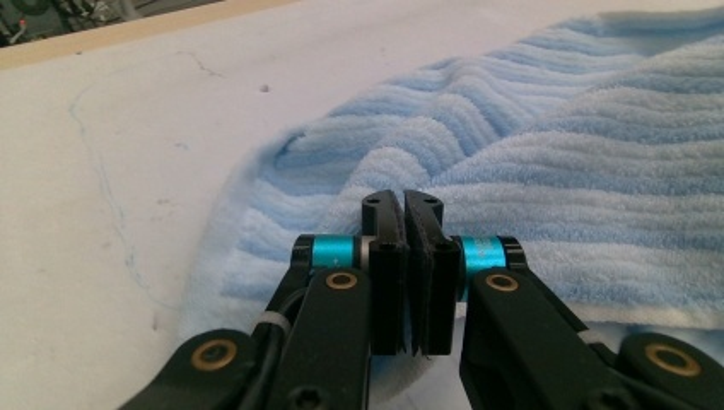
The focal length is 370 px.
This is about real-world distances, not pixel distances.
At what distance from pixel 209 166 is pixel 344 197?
7.4 centimetres

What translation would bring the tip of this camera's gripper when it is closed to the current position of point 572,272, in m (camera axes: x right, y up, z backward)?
(0.057, -0.014, -0.003)

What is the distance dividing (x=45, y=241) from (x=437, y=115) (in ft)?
0.564

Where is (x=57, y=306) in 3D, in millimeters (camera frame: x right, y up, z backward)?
(-106, -35, -128)

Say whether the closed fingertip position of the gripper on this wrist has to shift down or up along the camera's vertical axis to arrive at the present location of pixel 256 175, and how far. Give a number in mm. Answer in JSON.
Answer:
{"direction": "up", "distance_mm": 21}

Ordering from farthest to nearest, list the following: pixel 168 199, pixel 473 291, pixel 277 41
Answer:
pixel 277 41
pixel 168 199
pixel 473 291

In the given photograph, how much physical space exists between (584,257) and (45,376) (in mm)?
175

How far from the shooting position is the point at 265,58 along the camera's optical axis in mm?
233

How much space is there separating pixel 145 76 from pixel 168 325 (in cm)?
16.0

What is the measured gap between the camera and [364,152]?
6.72 inches

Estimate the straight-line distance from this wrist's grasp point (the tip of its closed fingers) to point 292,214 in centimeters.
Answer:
5.2

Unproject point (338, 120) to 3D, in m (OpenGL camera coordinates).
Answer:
(-0.011, 0.040, -0.174)

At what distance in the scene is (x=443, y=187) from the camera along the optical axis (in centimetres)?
14.2

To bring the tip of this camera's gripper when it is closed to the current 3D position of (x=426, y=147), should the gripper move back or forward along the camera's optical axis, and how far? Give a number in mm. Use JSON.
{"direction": "forward", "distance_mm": 48}

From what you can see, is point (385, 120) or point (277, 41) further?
point (277, 41)

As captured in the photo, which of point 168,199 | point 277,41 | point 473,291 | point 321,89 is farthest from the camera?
point 277,41

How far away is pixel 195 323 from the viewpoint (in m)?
0.110

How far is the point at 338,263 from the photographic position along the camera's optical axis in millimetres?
84

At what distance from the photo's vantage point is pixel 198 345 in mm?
60

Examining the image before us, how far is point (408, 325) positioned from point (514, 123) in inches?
5.18

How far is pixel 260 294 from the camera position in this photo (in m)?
0.113

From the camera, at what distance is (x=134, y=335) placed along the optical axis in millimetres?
123

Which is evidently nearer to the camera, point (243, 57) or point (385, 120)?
point (385, 120)

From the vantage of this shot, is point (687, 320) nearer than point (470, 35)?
Yes

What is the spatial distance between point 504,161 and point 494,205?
0.021 m

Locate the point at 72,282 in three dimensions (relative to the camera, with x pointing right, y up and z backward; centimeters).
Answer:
(-10.5, -2.8, -13.4)

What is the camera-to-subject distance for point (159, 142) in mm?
182
